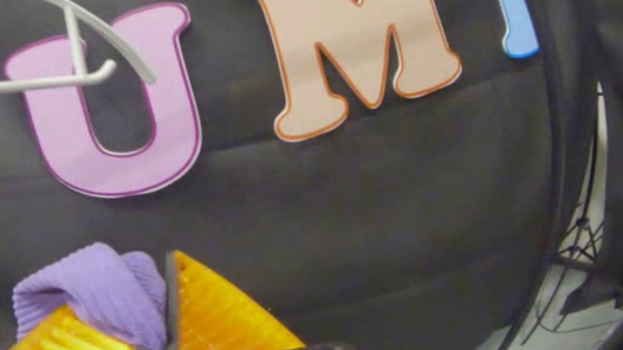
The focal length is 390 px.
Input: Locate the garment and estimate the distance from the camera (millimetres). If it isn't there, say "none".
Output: (97, 283), 96 millimeters
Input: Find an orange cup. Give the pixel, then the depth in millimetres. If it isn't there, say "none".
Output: none
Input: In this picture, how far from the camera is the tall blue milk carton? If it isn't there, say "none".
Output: none
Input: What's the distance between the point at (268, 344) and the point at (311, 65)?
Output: 466 millimeters
